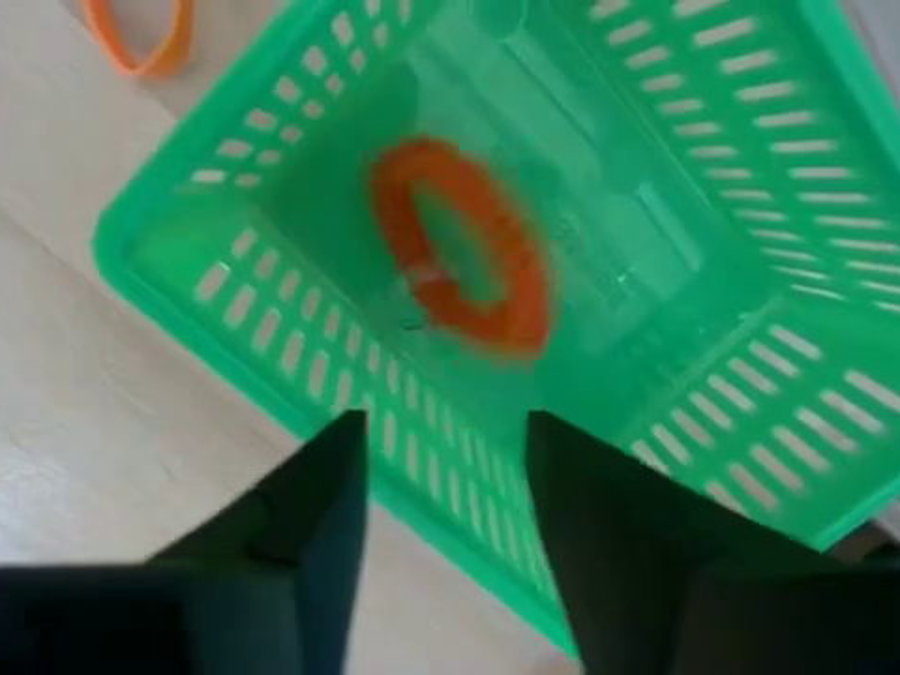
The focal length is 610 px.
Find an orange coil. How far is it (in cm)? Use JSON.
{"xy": [505, 325], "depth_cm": 16.7}
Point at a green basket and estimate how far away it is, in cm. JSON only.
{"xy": [771, 353], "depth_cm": 16.4}
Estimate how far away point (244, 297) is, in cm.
12.2
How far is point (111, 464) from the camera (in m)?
0.174
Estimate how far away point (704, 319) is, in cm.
17.2
